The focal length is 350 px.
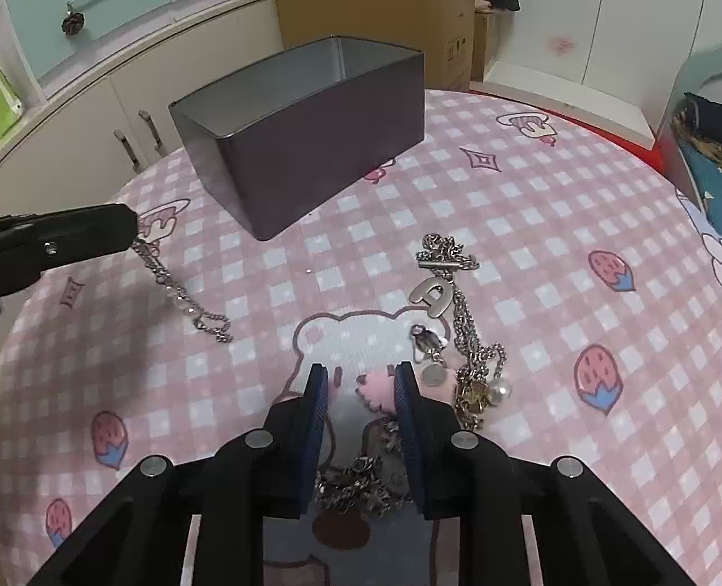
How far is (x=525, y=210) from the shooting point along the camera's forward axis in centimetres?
18.6

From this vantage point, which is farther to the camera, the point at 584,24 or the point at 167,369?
the point at 584,24

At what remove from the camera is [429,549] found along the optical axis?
0.326 ft

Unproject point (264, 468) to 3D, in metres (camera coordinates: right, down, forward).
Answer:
(-0.022, 0.041, 0.072)

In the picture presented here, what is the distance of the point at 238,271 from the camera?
7.04 inches

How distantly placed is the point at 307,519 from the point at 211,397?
0.067m

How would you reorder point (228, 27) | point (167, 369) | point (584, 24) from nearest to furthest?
point (167, 369) → point (228, 27) → point (584, 24)

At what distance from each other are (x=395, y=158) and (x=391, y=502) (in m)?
0.200

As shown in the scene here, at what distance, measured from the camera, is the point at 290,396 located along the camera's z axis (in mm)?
139

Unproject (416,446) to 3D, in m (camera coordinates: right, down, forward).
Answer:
(0.014, 0.038, 0.081)

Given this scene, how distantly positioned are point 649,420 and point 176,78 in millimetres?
881

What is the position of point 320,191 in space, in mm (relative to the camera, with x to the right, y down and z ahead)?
(-23, -58, 194)

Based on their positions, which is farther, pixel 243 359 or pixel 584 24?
pixel 584 24

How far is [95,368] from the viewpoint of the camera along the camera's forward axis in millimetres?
150

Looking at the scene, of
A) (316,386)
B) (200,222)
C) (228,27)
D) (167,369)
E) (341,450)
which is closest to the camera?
(316,386)

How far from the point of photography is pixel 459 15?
63.3 cm

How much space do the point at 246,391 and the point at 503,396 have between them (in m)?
0.107

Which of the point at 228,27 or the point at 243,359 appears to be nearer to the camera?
the point at 243,359

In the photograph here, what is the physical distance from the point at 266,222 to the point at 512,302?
13.1 cm

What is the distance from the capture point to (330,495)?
115mm

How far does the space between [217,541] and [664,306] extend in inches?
8.55

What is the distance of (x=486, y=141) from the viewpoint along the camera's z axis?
0.746 feet

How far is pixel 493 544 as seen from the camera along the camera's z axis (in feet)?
0.152
